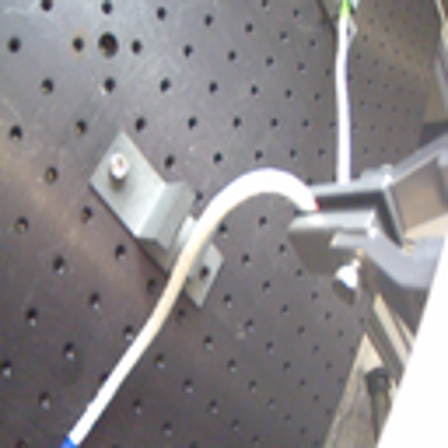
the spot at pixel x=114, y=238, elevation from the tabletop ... 0.0 in
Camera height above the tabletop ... 7.5 in
